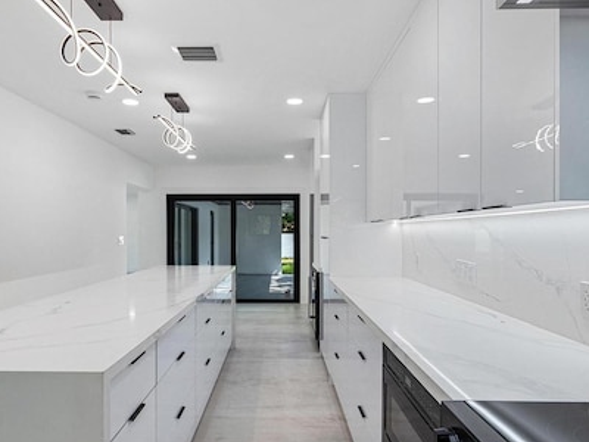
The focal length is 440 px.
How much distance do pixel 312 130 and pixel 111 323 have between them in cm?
397

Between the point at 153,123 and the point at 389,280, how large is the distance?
318 cm

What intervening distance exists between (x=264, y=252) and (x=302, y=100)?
439 centimetres

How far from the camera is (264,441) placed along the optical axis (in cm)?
266

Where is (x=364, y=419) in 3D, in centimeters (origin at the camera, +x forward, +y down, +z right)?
(210, 96, 33)

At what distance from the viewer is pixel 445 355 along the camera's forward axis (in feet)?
4.51

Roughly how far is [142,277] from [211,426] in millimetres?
1360

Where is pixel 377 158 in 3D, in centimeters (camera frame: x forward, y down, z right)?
(331, -45, 60)

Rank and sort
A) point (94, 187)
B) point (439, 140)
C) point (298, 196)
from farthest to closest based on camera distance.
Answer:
point (298, 196) > point (94, 187) > point (439, 140)

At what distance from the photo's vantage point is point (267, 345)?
496cm

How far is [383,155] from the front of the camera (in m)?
3.11

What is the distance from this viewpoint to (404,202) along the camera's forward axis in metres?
2.51

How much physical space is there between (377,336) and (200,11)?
6.39ft

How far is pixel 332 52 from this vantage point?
304cm

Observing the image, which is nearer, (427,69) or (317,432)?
(427,69)

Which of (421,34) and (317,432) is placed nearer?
(421,34)

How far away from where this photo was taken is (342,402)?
295cm

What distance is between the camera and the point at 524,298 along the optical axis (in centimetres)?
187

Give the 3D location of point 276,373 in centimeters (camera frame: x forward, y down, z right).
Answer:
(397, 140, -18)

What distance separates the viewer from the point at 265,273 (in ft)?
26.6

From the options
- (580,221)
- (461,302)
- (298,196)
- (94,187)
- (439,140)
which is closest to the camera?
(580,221)

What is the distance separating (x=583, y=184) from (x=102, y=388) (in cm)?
136

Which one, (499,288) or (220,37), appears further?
(220,37)
